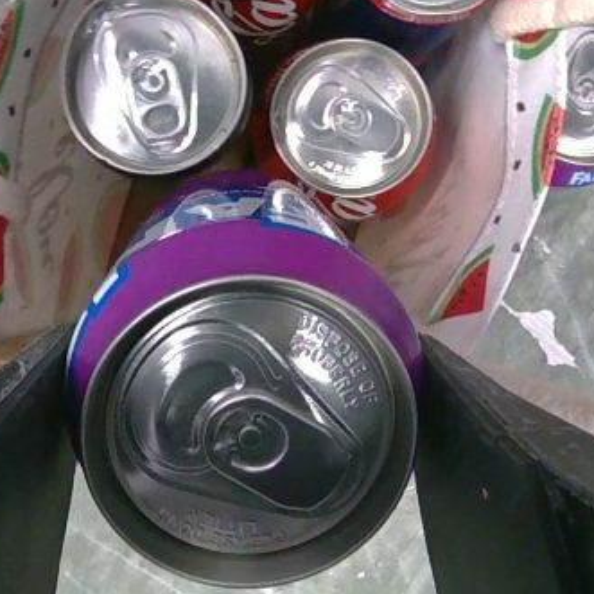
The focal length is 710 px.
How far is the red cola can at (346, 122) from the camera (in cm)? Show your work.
True size ≈ 6.0 cm
Edge pixels: (277, 73), (422, 175)
Apparent size = √((422 - 277)² + (175 - 73)²) = 177 px
Distance = focal length × true size / apparent size = 710 × 6.0 / 177 = 24.1 cm
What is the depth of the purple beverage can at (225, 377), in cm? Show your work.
True size ≈ 6.4 cm
Edge pixels: (115, 267), (377, 528)
Apparent size = √((377 - 115)² + (528 - 267)²) = 370 px
Distance = focal length × true size / apparent size = 710 × 6.4 / 370 = 12.3 cm
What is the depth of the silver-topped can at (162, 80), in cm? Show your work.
True size ≈ 5.3 cm
Edge pixels: (63, 80), (246, 80)
Apparent size = 246 - 63 = 183 px
Distance = focal length × true size / apparent size = 710 × 5.3 / 183 = 20.6 cm
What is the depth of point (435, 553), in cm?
12.1
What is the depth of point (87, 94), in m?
0.203
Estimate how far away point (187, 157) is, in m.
0.202
